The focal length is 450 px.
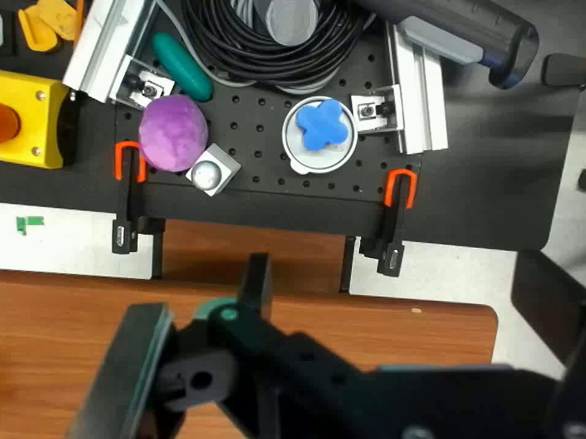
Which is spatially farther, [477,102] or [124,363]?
[477,102]

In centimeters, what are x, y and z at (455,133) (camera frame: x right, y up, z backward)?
(16.3, 8.6, -44.2)

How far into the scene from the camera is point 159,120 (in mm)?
389

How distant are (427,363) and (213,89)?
1.200 ft

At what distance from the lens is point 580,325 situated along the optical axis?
0.394 feet

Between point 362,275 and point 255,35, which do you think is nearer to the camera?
point 255,35

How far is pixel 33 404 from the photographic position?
0.498 metres

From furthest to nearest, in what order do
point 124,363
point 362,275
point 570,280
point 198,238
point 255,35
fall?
point 362,275, point 198,238, point 255,35, point 570,280, point 124,363

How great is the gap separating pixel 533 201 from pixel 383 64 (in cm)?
21.1

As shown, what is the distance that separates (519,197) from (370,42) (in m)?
0.219

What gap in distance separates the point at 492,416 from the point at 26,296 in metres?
0.495

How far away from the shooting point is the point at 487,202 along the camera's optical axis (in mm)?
455

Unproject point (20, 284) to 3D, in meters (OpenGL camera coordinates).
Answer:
(-0.273, -0.065, -0.465)

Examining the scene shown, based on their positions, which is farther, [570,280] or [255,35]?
[255,35]

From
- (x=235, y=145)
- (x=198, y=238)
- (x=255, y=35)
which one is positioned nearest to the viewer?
(x=255, y=35)

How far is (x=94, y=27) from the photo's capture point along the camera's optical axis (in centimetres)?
39.1

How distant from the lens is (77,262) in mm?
1198

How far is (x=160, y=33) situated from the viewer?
1.341 ft

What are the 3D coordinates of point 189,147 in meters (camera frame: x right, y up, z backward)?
(-0.090, 0.063, -0.399)

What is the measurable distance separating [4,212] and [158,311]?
1.255 metres

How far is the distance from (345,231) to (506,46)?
0.221 metres

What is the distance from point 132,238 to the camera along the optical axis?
1.486 ft

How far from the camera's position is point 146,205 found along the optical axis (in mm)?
457
